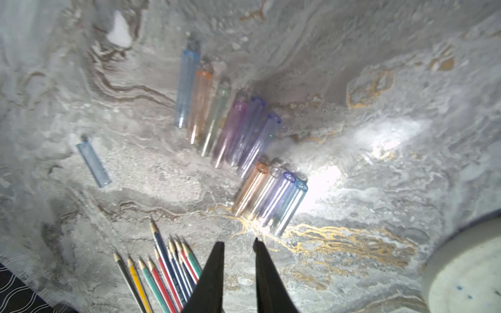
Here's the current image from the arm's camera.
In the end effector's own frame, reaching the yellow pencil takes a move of 6.3 inches left, 7.0 inches down and 3.5 inches forward.
